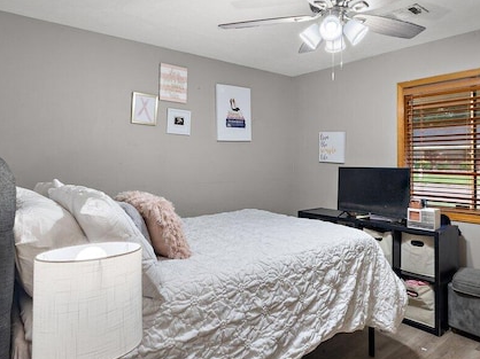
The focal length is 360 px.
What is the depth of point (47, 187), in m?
2.271
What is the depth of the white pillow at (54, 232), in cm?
130.3
